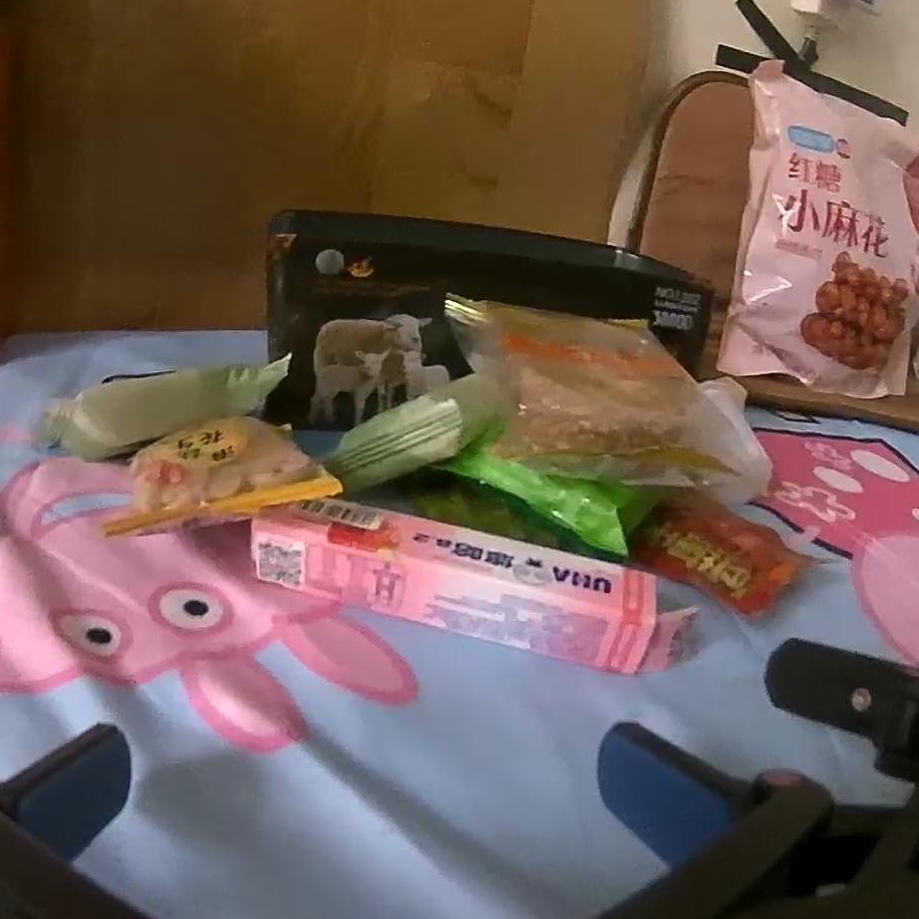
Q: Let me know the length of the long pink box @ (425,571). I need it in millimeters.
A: 122 mm
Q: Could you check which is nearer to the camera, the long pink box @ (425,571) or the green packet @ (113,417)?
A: The long pink box
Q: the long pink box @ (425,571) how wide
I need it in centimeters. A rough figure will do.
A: 3 cm
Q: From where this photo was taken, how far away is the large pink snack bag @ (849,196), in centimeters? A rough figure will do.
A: 39 cm
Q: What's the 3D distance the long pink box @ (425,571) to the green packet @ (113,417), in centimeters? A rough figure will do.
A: 12 cm
